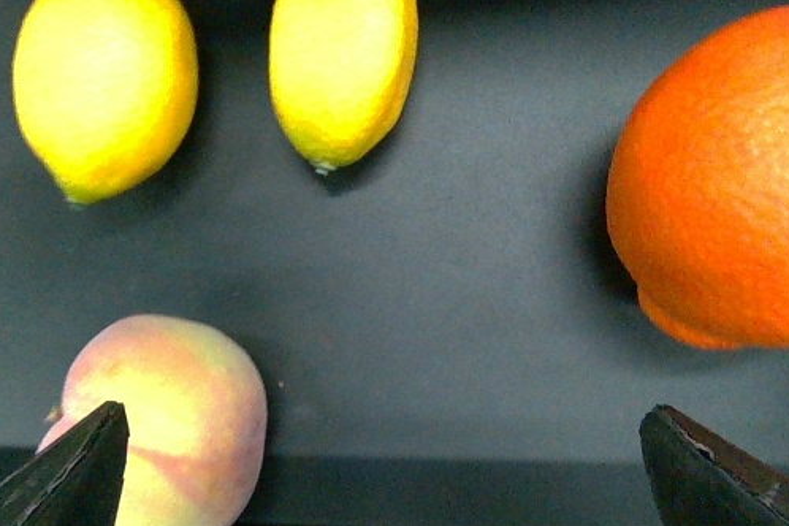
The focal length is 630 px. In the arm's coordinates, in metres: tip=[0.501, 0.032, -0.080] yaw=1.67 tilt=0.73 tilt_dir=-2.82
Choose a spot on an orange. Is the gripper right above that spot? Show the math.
Orange: pixel (731, 198)
Going straight down, the gripper lands at: (417, 415)
Error right in the picture ≈ 0.080 m
Error up in the picture ≈ 0.054 m
Picture right, in the arm's axes = (cos(yaw), sin(yaw)) = (cos(1.67), sin(1.67)) = (-0.099, 0.995)
Picture up, in the arm's axes = (-sin(yaw), cos(yaw)) = (-0.995, -0.099)
Move = error right × picture right + error up × picture up = 0.080 × (-0.099, 0.995) + 0.054 × (-0.995, -0.099) = (-0.062, 0.074) m
Goal = tip + move = (0.501, 0.032) + (-0.062, 0.074) = (0.439, 0.106) m
Distance to move = √((-0.062)² + 0.074²) = 0.097 m
Lined up (within 0.02 m)? 0.097 ≥ 0.02, so no
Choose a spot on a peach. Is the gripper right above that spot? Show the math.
Peach: pixel (162, 438)
Going straight down, the gripper lands at: (417, 415)
Error right in the picture ≈ -0.073 m
Error up in the picture ≈ -0.008 m
Picture right, in the arm's axes = (cos(yaw), sin(yaw)) = (cos(1.67), sin(1.67)) = (-0.099, 0.995)
Picture up, in the arm's axes = (-sin(yaw), cos(yaw)) = (-0.995, -0.099)
Move = error right × picture right + error up × picture up = -0.073 × (-0.099, 0.995) + (-0.008) × (-0.995, -0.099) = (0.015, -0.072) m
Goal = tip + move = (0.501, 0.032) + (0.015, -0.072) = (0.516, -0.040) m
Distance to move = √(0.015² + (-0.072)²) = 0.074 m
Lined up (within 0.02 m)? 0.074 ≥ 0.02, so no
